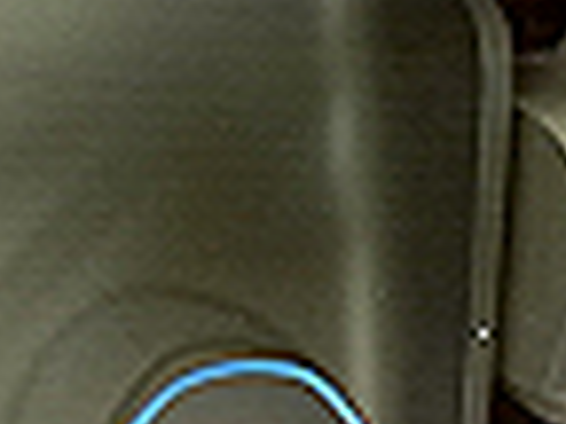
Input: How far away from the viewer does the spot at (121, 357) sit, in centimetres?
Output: Estimated at 22.6 cm.
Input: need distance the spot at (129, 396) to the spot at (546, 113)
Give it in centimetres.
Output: Close to 15.5 cm.
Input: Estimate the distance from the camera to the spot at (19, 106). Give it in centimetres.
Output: 20.3 cm from the camera.
